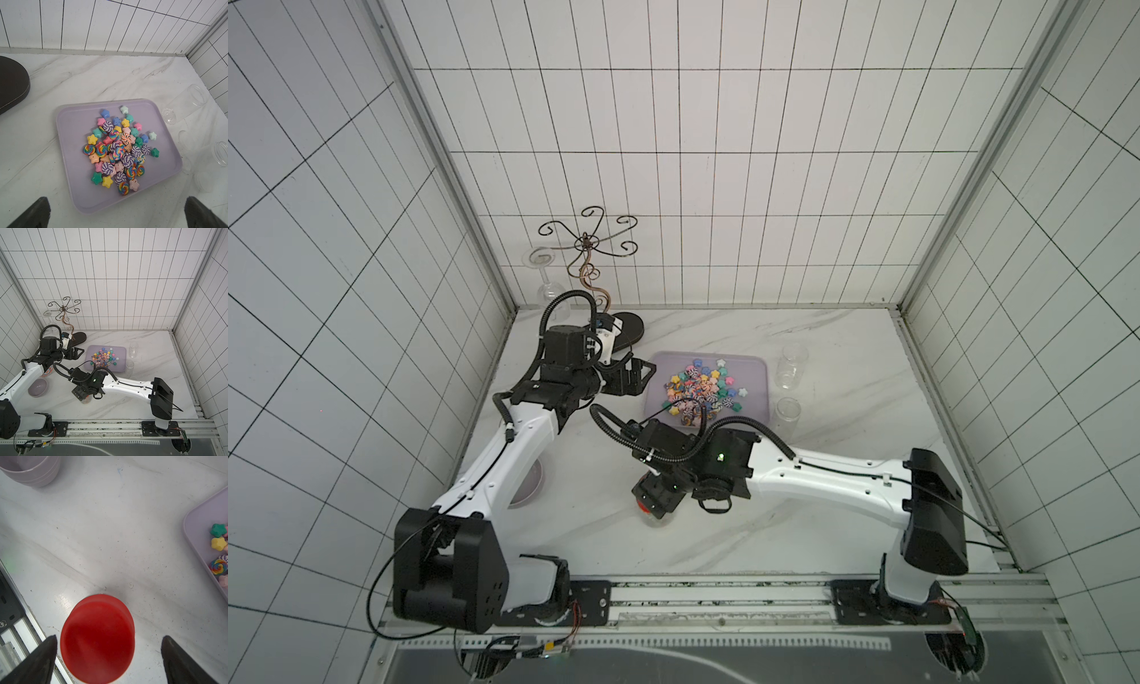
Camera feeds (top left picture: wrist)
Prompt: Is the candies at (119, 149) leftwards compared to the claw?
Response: No

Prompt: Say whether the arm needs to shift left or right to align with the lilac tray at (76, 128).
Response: It's left for the lilac tray at (76, 128).

